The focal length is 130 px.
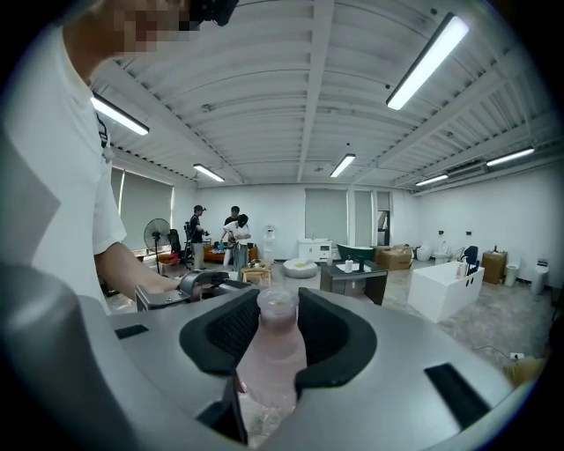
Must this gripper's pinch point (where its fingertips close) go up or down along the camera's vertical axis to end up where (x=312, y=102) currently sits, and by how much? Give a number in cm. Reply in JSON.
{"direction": "up", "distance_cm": 147.7}

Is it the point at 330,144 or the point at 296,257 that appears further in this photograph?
the point at 296,257

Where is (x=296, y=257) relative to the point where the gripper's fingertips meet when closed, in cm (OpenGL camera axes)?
(57.8, -112.7, -426.9)

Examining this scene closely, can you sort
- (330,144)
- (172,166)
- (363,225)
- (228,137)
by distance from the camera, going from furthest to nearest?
1. (363,225)
2. (172,166)
3. (330,144)
4. (228,137)

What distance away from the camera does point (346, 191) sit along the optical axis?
4.479m

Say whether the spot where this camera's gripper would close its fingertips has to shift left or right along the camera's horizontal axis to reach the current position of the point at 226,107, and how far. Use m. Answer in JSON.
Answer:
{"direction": "left", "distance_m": 0.718}

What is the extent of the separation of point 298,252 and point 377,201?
3.619 metres

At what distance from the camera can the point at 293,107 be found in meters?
1.485

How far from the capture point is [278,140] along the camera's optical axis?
231.8 centimetres

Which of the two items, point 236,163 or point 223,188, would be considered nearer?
point 236,163

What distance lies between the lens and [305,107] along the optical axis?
4.892 feet

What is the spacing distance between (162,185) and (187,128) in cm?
273.8

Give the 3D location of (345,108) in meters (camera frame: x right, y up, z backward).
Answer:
(0.919, 1.605, -1.408)

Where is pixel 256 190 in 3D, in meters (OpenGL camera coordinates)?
(-0.804, 1.136, -4.576)

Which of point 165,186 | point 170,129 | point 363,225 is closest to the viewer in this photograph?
point 170,129

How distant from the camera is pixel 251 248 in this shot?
13.781 ft

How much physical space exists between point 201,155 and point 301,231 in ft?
11.952

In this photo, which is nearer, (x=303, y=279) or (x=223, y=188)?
(x=303, y=279)

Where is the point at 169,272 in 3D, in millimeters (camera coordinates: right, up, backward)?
(-2891, -1313, -2778)

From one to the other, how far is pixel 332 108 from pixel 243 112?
126.5 cm

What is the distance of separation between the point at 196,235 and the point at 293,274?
8.413ft

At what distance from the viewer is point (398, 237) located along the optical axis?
13.337 feet

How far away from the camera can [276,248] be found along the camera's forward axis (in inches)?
173.83

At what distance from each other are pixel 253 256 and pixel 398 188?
6097 mm

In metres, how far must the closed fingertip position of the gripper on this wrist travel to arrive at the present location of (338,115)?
2.358

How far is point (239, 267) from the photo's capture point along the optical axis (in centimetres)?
246.4

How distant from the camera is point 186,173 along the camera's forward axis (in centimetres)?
359.2
